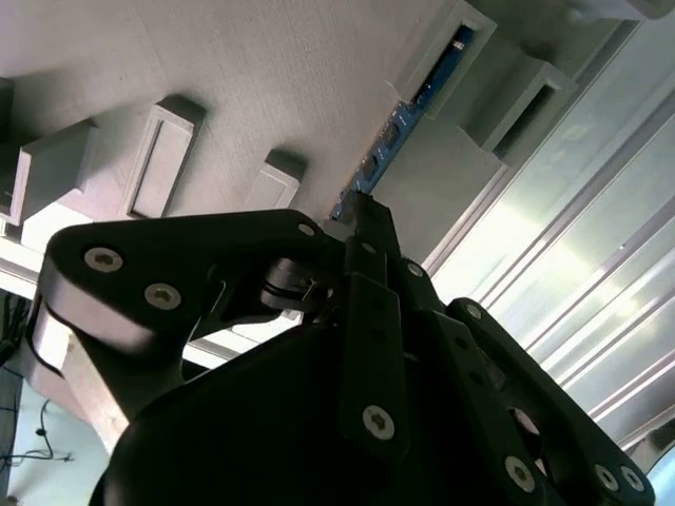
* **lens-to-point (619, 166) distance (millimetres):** 184
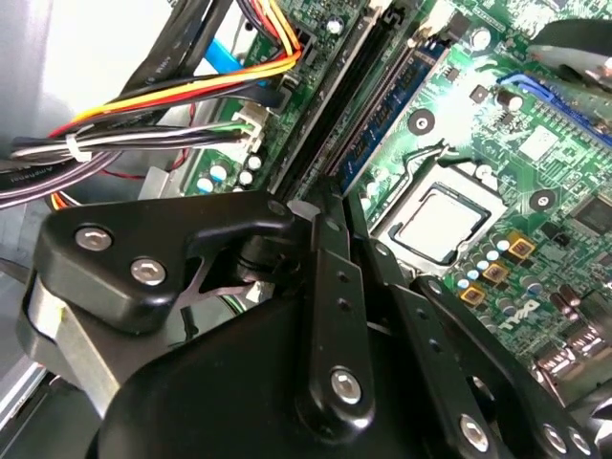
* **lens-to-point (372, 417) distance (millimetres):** 63
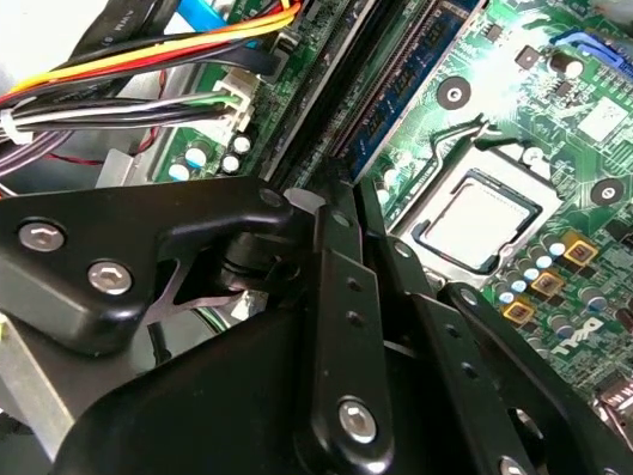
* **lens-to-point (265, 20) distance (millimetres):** 122
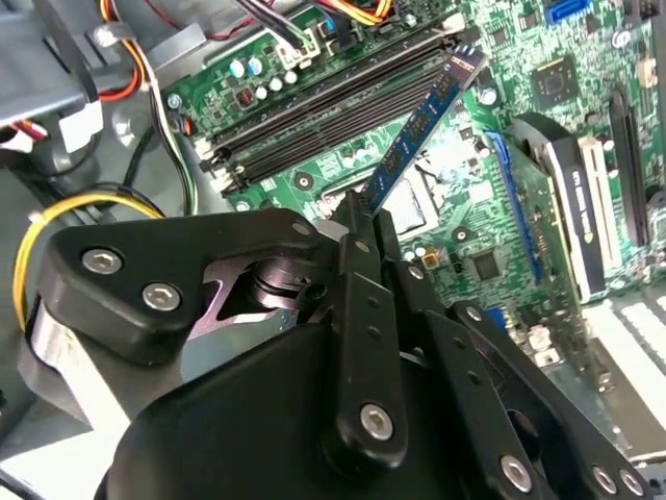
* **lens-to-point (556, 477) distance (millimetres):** 85
